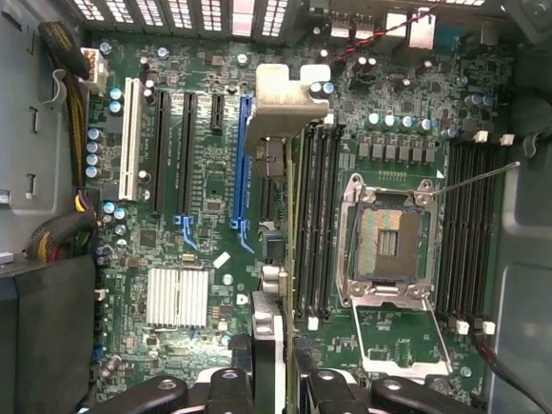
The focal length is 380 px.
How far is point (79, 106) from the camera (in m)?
0.26
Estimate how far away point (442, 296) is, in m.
0.29
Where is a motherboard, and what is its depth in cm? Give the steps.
Pixel: (195, 224)
Opposite edges: (101, 213), (498, 218)
Apparent size = sqrt((498 - 101)^2 + (218 - 213)^2) = 397 px
Actual size: about 30.7 cm
Depth = focal length * actual size / apparent size = 380 * 30.7 / 397 = 29.4 cm
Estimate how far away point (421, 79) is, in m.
0.29
